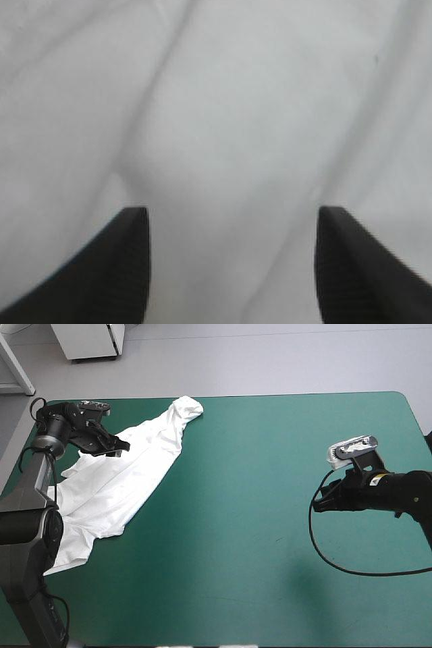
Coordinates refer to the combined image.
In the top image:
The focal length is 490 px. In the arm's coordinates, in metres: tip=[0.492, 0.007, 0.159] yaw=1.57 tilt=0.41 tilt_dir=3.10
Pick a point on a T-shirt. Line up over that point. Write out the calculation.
T-shirt: at (246, 97)
Spot straight below the gripper: (235, 214)
Gap right in the picture ≈ 0.005 m
Gap up in the picture ≈ 0.039 m
Picture right, in the arm's axes = (cos(yaw), sin(yaw)) = (cos(1.57), sin(1.57)) = (0.001, 1.000)
Picture up, in the arm's axes = (-sin(yaw), cos(yaw)) = (-1.000, 0.001)
Move = gap right * picture right + gap up * picture up = 0.005 * (0.001, 1.000) + 0.039 * (-1.000, 0.001) = (-0.039, 0.005) m
Target = tip + move = (0.492, 0.007) + (-0.039, 0.005) = (0.453, 0.012) m
Distance to move = sqrt((-0.039)^2 + 0.005^2) = 0.039 m
Lined up already (within 0.02 m)? 0.039 >= 0.02, so no
